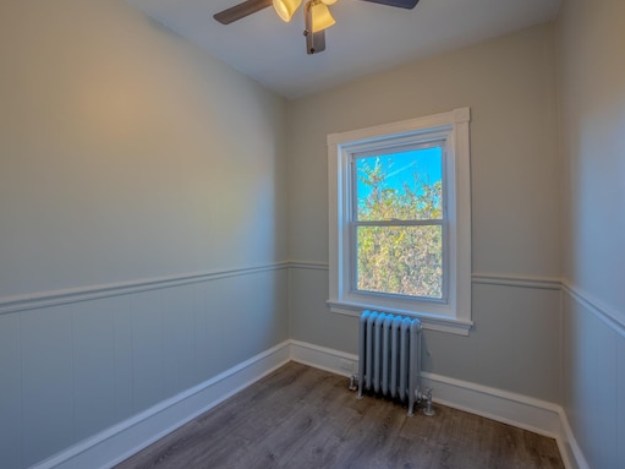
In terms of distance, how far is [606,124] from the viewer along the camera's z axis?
1367 mm

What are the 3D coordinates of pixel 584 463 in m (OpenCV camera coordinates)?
(1.28, 1.09, 1.60)

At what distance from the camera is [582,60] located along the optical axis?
1.58 m

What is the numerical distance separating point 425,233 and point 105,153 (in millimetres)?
2300

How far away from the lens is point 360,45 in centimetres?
217

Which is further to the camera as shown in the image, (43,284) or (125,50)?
(125,50)

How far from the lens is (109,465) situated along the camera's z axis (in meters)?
1.58

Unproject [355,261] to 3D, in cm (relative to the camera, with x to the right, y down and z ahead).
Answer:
(37, 24, 285)

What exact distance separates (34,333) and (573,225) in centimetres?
282

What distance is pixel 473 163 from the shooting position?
2253 mm

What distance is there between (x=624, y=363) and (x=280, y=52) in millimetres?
2487

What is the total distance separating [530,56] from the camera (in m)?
2.07

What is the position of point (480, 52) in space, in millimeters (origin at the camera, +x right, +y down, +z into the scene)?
(1154, -1280, 2214)

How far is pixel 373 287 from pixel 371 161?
44.1 inches

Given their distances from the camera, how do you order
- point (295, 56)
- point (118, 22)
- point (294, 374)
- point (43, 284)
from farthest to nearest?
point (294, 374), point (295, 56), point (118, 22), point (43, 284)

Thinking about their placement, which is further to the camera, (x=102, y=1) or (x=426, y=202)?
(x=426, y=202)

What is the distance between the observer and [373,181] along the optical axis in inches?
108

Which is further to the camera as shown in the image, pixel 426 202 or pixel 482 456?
pixel 426 202

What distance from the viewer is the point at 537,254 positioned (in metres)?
2.09

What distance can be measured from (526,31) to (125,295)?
301 centimetres

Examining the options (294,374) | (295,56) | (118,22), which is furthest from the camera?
(294,374)

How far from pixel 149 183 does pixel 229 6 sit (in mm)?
1163

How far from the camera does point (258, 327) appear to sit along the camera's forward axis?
2.68 meters
